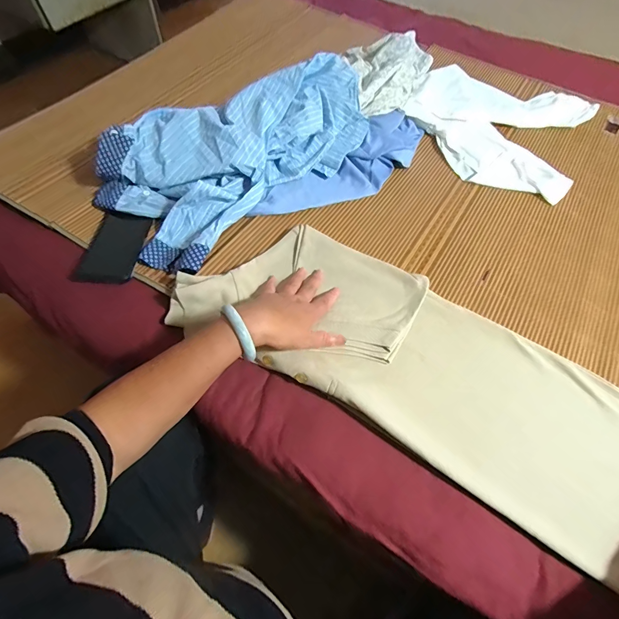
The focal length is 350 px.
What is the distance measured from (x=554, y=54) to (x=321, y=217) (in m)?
0.97

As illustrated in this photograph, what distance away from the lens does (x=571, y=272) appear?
0.59 meters

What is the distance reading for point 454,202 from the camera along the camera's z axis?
65.7 centimetres

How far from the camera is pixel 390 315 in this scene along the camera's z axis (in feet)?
1.68

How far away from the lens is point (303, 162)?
0.67 m

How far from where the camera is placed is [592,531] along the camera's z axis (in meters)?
0.40

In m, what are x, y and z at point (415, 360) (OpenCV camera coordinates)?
(0.143, 0.070, 0.484)

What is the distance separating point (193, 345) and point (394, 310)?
283 mm

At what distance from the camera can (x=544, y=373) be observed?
0.48m

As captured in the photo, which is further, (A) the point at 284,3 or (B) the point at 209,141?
(A) the point at 284,3

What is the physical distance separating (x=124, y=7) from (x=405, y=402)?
5.692ft

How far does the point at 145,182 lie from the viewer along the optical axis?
59.8cm

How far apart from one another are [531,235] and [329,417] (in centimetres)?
49.0

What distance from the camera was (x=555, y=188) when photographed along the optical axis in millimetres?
676

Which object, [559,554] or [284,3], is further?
[284,3]

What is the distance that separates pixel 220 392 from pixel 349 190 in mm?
436

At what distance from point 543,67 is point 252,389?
3.971ft

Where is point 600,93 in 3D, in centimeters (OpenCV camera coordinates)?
(78.1, -58.2, 93.7)

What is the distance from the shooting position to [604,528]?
399mm

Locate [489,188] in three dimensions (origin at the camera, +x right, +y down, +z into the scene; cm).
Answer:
(35.0, -23.4, 68.1)

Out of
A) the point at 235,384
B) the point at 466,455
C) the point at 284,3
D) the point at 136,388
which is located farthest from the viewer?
the point at 284,3

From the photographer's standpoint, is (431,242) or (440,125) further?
(440,125)

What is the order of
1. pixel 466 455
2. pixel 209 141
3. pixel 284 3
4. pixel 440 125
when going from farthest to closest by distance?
pixel 284 3
pixel 440 125
pixel 209 141
pixel 466 455
